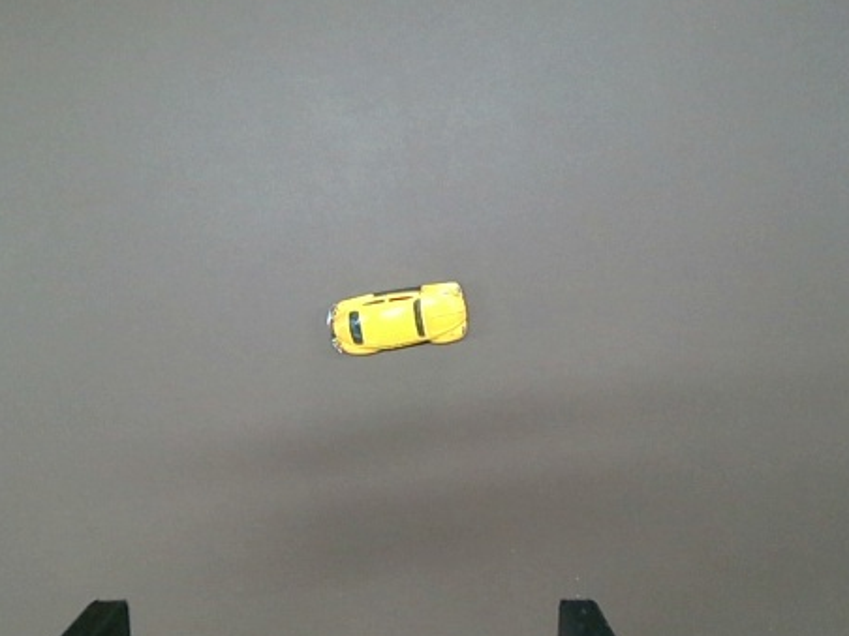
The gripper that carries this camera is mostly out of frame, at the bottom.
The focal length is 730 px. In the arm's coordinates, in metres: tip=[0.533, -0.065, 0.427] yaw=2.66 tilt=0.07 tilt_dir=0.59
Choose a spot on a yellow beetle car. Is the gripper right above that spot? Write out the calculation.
Yellow beetle car: pixel (397, 319)
Where the gripper would land: (397, 339)
Offset right in the image ≈ 0.000 m
Offset up in the image ≈ 0.016 m
Image right, in the arm's axes = (cos(yaw), sin(yaw)) = (cos(2.66), sin(2.66)) = (-0.886, 0.463)
Image up, in the arm's axes = (-sin(yaw), cos(yaw)) = (-0.463, -0.886)
Move = offset right × image right + offset up × image up = 0.000 × (-0.886, 0.463) + 0.016 × (-0.463, -0.886) = (-0.007, -0.014) m
Goal = tip + move = (0.533, -0.065) + (-0.007, -0.014) = (0.526, -0.079) m
Length of the move = √((-0.007)² + (-0.014)²) = 0.016 m
Lined up (within 0.02 m)? 0.016 < 0.02, so yes
